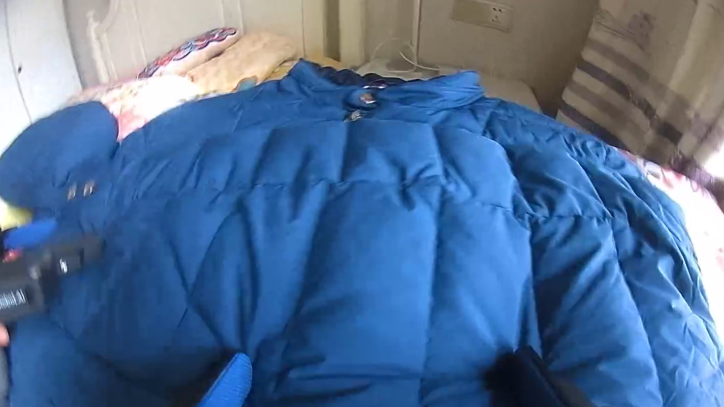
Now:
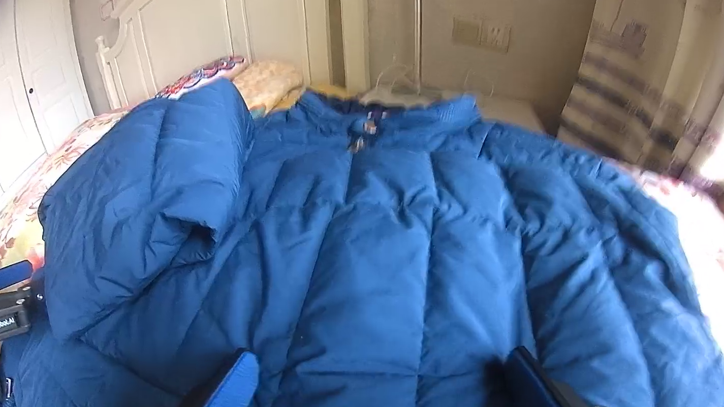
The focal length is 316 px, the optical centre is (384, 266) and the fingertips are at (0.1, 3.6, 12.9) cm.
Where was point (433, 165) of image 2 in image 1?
[437, 141]
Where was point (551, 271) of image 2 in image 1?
[561, 263]
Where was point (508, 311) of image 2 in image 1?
[515, 308]
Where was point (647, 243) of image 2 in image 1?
[659, 236]
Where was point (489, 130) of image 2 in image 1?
[492, 108]
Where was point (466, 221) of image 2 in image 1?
[475, 205]
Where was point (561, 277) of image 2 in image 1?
[572, 270]
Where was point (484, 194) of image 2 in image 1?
[493, 177]
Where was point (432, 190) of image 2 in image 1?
[438, 168]
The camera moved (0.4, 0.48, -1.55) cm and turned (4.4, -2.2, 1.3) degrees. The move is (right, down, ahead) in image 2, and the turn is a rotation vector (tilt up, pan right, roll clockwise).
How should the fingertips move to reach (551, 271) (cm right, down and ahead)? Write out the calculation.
Match in image 1: (561, 263)
Lens distortion: too large to triangulate
Estimated depth ≈ 14.3 cm
Right of the camera ≈ 8.4 cm
Down from the camera ≈ 0.3 cm
Offset = (right, down, depth) − fingertips = (8.4, 0.3, 14.3) − (0.1, 3.6, 12.9) = (8.3, -3.3, 1.4) cm
Would closing now pinch that exact spot? no
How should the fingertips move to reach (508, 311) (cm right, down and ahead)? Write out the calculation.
Match in image 1: (515, 308)
Lens distortion: small
Corrected for the turn = (515, 308) rotated by (-4.4, 2.2, -1.3) degrees = (533, 331)
Parallax in x = 533 − 508 = 25 px
Pixels from centre = 533 − 384 = 149 px
Depth = (focal length × move right − pixels from centre × move ahead) / parallax = (316 × 0.4 − 149 × (-1.55)) / 25 = (126.4 − (-230.95)) / 25 = 357.35 / 25 = 14.3 cm
Right of the camera ≈ 6.0 cm
Down from the camera ≈ 2.2 cm
Offset = (right, down, depth) − fingertips = (6.0, 2.2, 14.3) − (0.1, 3.6, 12.9) = (5.9, -1.4, 1.4) cm
Would closing now pinch that exact spot? no
